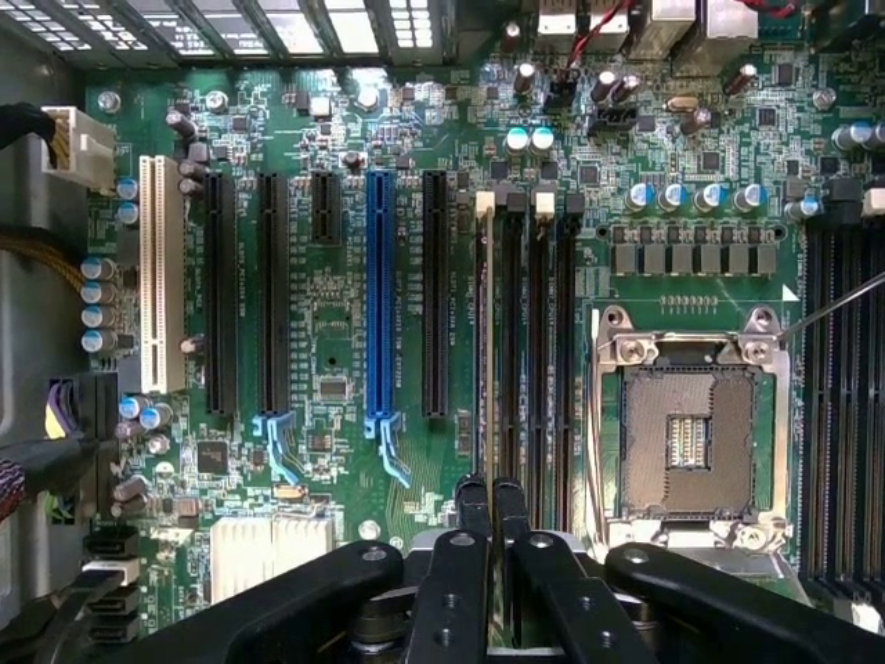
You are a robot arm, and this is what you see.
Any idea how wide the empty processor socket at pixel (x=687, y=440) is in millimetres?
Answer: 49
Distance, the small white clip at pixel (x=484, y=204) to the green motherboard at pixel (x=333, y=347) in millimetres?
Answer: 78
